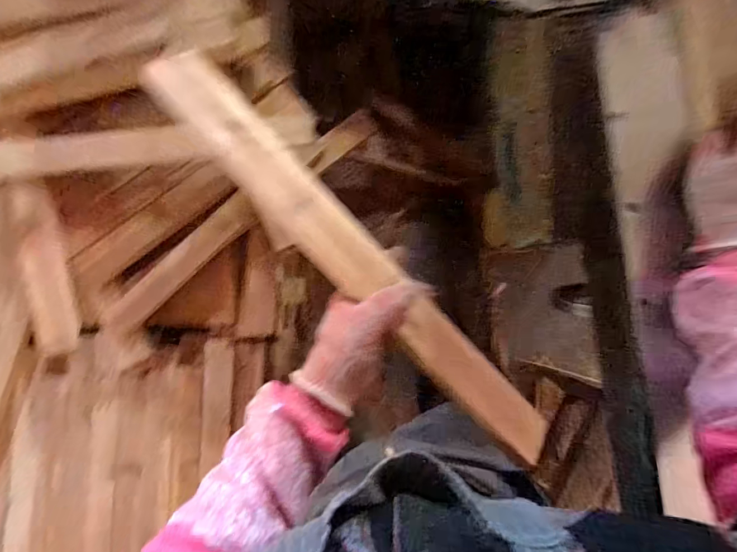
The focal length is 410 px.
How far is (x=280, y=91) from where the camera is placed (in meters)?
0.767

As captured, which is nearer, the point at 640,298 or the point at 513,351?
the point at 640,298

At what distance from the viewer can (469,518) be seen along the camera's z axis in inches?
9.49

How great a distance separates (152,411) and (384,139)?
908mm

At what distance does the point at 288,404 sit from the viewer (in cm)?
33.5

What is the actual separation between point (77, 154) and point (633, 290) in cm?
88.3

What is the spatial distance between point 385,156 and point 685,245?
926mm

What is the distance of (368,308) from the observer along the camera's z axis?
1.136 feet

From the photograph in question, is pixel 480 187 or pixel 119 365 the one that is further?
pixel 480 187

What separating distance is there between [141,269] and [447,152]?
85.0 centimetres

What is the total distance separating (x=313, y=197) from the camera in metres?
0.379

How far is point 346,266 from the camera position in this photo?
0.371m

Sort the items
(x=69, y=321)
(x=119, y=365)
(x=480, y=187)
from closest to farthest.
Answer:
1. (x=69, y=321)
2. (x=119, y=365)
3. (x=480, y=187)

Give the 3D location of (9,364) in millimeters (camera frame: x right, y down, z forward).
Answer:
(-676, 167, 769)

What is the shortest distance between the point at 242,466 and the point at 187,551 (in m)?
0.066

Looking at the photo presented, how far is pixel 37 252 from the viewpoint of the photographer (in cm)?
66.7

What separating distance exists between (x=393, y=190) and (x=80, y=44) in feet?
2.704

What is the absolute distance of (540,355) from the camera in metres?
1.163

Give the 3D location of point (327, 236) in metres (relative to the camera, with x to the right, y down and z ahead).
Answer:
(-0.038, -0.036, 0.372)

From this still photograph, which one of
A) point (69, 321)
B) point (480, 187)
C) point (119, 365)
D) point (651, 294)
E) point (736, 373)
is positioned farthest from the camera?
point (480, 187)

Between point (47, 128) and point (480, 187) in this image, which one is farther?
point (480, 187)

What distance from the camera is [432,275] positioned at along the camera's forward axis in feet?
4.338

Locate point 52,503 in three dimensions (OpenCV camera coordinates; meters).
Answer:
(-0.574, 0.414, 0.743)
